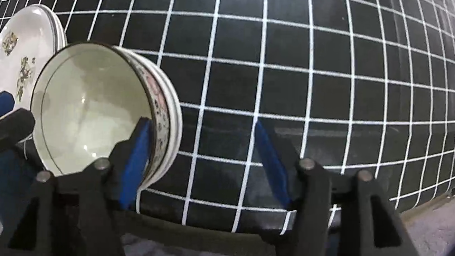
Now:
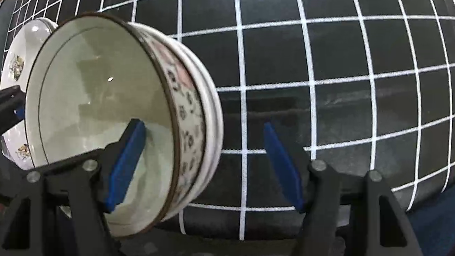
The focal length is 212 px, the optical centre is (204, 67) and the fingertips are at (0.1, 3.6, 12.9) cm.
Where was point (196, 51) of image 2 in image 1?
[171, 70]
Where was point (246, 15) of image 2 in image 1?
[217, 50]
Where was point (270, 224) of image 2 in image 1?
[208, 215]
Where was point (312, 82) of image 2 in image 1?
[256, 114]
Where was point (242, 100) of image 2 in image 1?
[199, 116]
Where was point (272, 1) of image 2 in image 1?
[241, 42]
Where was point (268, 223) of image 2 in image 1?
[206, 214]
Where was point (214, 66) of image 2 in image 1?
[182, 85]
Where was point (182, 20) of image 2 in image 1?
[165, 41]
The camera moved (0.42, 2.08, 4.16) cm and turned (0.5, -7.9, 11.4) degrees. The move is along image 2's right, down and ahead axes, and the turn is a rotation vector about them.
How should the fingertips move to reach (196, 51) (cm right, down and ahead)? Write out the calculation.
In image 1: (171, 70)
Lens distortion: small
Without the rotation = (171, 70) rotated by (-0.5, 7.9, -11.4) degrees = (202, 75)
Shift in y = 75 - 51 = 24 px
Pixels from centre = 75 - 67 = 8 px
Depth = (focal length × move down - pixels from centre × move ahead) / shift = (212 × 2.08 - 8 × 4.16) / 24 = (440.96 - 33.28) / 24 = 407.68 / 24 = 17.0 cm
Right of the camera = (x - centre x) × depth / focal length = (196 - 204) × 17.0 / 212 = -0.6 cm
Down from the camera = (y - centre y) × depth / focal length = (51 - 67) × 17.0 / 212 = -1.3 cm
From the fingertips = (right, down, depth) - fingertips = (-0.6, -1.3, 17.0) - (0.1, 3.6, 12.9) = (-0.7, -4.9, 4.1) cm
Between the fingers? no
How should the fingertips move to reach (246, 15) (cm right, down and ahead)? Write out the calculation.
In image 1: (217, 50)
Lens distortion: small
Without the rotation = (217, 50) rotated by (-0.5, 7.9, -11.4) degrees = (243, 46)
Shift in y = 46 - 15 = 31 px
Pixels from centre = 46 - 67 = -21 px
Depth = (focal length × move down - pixels from centre × move ahead) / shift = (212 × 2.08 - (-21) × 4.16) / 31 = (440.96 - (-87.36)) / 31 = 528.32 / 31 = 17.0 cm
Right of the camera ≈ 3.5 cm
Down from the camera ≈ -4.3 cm
From the fingertips = (right, down, depth) - fingertips = (3.5, -4.3, 17.0) - (0.1, 3.6, 12.9) = (3.4, -7.9, 4.1) cm
Between the fingers? no
